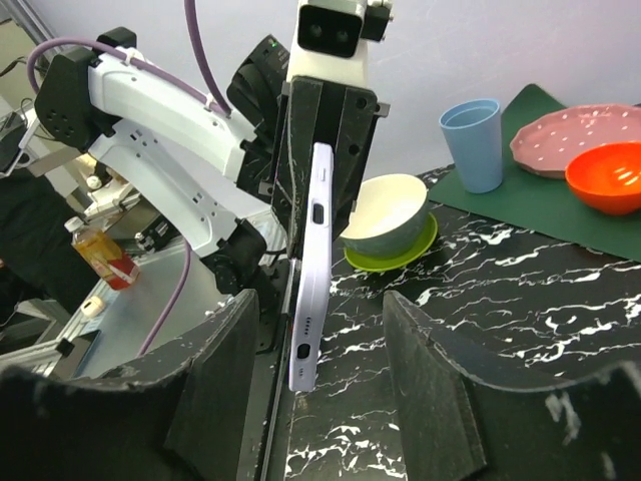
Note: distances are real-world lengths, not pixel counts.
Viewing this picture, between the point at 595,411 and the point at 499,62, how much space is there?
764 mm

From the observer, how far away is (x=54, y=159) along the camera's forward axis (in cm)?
83.0

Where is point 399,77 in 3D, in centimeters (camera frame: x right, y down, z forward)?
(13.3, -29.8, 69.8)

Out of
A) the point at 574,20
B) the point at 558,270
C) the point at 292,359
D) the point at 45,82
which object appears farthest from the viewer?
the point at 574,20

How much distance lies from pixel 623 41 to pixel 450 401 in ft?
2.669

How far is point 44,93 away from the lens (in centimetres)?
40.8

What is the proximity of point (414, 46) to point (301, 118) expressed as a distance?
0.502 meters

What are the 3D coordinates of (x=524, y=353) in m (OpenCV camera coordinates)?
(0.209, 0.114, 0.408)

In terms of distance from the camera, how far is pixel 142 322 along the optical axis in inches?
29.65

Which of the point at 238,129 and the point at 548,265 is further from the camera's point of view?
the point at 548,265

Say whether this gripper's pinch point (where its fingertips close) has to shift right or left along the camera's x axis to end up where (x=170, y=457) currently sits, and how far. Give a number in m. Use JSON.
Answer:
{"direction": "left", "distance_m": 0.024}

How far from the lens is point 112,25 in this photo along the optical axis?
683mm

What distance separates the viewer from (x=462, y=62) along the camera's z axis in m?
0.674

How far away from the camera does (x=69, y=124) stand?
426 mm

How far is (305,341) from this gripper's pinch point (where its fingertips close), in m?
0.027

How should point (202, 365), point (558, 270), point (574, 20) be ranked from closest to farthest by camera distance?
1. point (202, 365)
2. point (558, 270)
3. point (574, 20)

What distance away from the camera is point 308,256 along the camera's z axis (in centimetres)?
16.6

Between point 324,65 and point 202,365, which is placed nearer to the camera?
point 202,365

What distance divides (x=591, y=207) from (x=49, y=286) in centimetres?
174.1

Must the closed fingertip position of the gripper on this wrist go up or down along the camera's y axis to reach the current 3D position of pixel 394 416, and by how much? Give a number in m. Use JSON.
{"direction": "down", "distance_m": 0.162}

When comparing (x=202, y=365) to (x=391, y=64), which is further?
(x=391, y=64)

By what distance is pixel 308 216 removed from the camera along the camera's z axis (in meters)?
0.188

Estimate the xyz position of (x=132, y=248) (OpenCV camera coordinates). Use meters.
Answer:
(-0.482, 0.008, 0.981)

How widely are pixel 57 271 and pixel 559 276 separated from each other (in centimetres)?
165.1

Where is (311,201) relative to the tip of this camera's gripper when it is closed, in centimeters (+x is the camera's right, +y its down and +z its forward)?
(-0.5, -4.1, 4.9)

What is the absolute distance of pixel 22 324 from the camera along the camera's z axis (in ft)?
7.276
